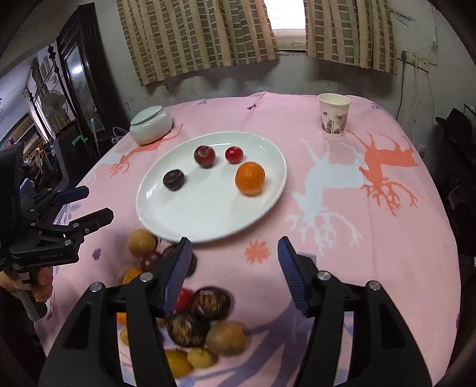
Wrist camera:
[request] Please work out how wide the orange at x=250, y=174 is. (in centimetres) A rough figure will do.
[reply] 4 cm.
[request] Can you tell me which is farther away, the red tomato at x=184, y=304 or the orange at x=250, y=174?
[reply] The orange.
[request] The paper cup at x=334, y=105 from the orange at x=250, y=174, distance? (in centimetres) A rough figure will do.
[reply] 22 cm.
